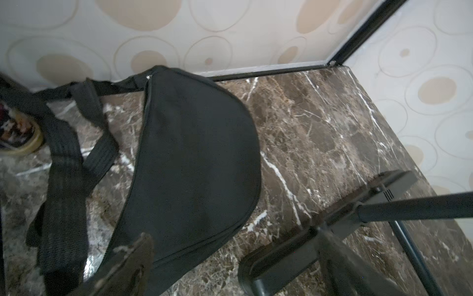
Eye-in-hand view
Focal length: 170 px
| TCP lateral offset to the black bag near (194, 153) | Left: 5.2 centimetres. |
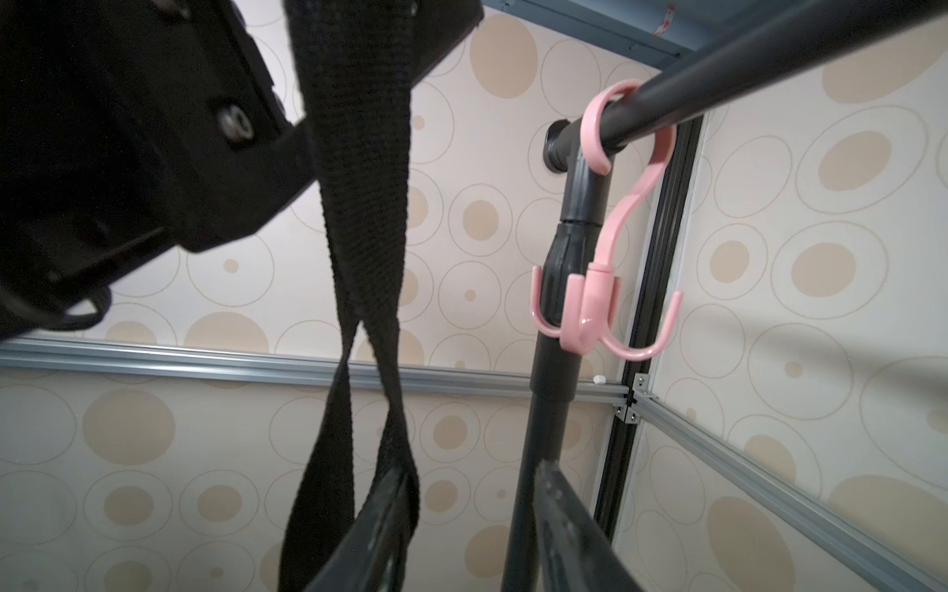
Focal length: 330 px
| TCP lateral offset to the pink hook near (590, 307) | Right: 5.4 centimetres. |
